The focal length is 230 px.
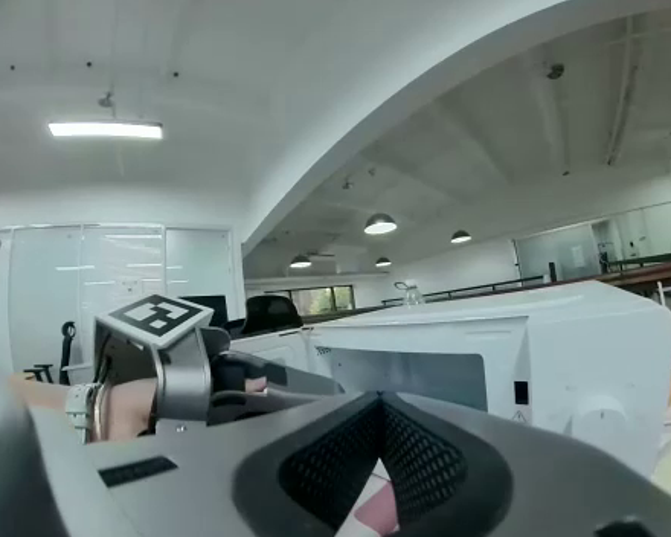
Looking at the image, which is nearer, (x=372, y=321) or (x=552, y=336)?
(x=552, y=336)

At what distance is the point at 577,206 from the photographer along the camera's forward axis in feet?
10.43

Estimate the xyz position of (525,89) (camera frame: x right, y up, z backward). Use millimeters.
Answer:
(2225, 2356, -1882)

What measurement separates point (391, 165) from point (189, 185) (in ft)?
10.45

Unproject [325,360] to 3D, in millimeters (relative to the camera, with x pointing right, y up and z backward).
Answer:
(-21, -159, -386)

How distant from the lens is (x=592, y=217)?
291.7 centimetres

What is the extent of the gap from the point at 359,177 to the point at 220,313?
325.9 centimetres

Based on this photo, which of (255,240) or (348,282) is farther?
(348,282)

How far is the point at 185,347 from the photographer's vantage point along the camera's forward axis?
5.08 inches

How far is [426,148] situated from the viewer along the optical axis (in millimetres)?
3323

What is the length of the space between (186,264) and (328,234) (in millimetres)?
3640

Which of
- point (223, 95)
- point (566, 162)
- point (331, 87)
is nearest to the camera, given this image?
point (331, 87)

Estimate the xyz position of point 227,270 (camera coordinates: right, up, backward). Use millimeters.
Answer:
(-1599, -22, -3400)

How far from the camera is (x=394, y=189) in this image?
446.0 cm

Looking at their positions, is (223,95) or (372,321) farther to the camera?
(223,95)

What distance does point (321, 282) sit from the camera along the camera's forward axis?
6002 mm

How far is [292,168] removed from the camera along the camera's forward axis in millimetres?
2177

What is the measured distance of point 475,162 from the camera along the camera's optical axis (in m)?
3.55

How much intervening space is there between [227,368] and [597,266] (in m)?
6.54

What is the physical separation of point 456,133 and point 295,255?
4722 millimetres

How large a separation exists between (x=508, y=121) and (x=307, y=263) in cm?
513.4

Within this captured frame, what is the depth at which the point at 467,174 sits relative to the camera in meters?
3.93

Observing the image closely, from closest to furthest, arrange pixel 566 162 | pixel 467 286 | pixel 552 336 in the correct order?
1. pixel 552 336
2. pixel 566 162
3. pixel 467 286
